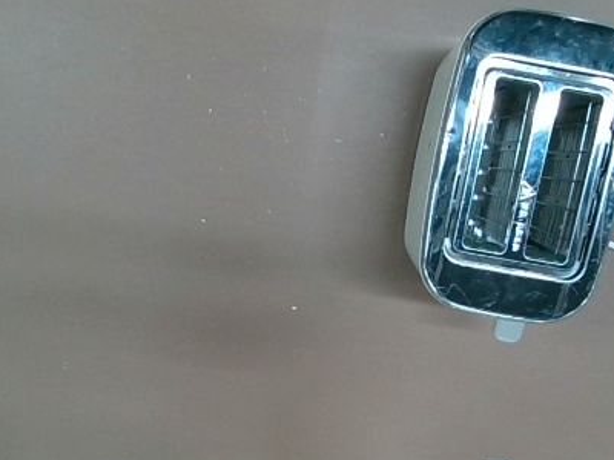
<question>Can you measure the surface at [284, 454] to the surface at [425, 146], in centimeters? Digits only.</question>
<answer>40.1</answer>
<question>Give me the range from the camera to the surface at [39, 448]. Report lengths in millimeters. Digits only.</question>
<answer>726</answer>
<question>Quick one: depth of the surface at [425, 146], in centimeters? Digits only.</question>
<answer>56.4</answer>
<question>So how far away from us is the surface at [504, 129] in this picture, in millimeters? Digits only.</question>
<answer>506</answer>
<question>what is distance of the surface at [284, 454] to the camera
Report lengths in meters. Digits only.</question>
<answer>0.703</answer>
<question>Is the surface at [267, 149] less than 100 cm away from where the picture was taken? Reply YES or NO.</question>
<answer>YES</answer>
